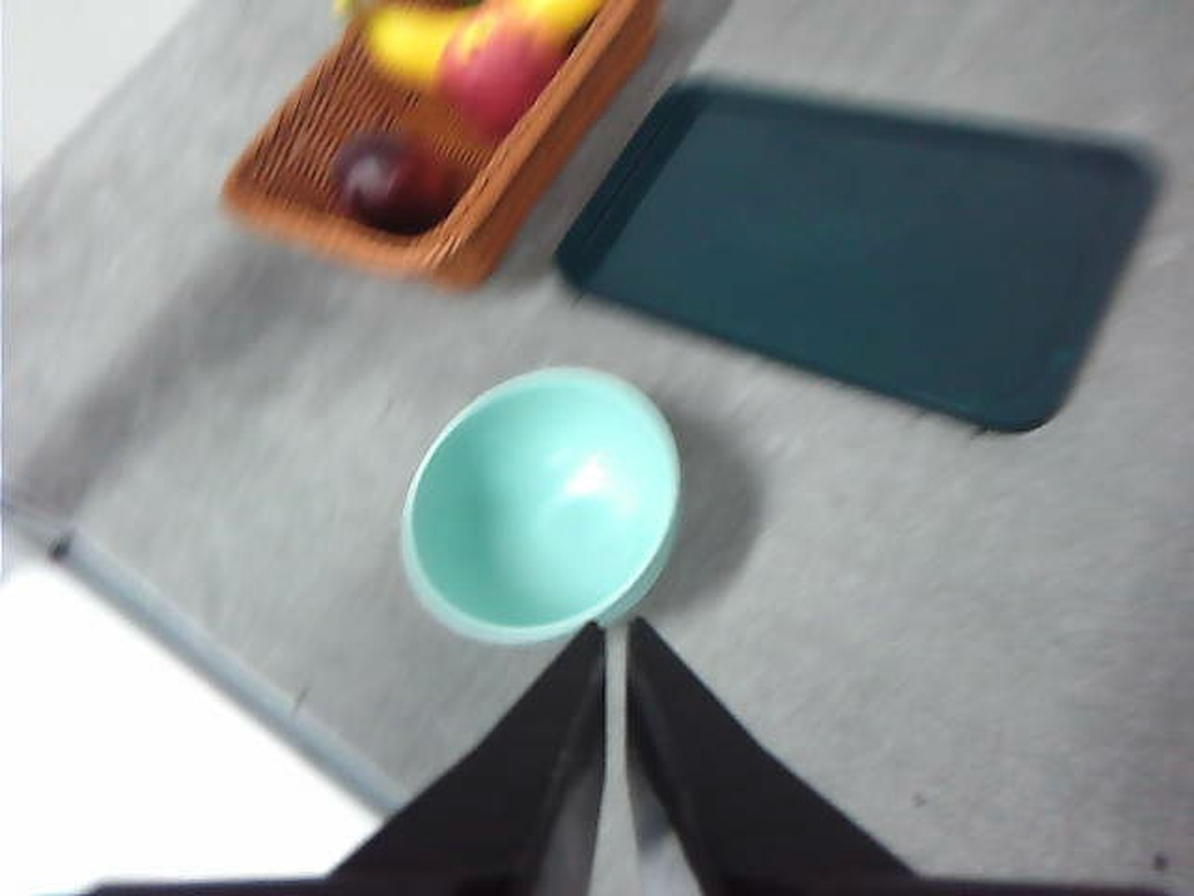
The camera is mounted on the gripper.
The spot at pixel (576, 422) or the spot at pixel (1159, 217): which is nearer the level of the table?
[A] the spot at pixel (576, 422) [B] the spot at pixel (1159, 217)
[B]
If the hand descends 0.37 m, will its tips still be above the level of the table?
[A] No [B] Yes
[A]
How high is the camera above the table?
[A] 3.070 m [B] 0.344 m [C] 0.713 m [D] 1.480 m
[B]
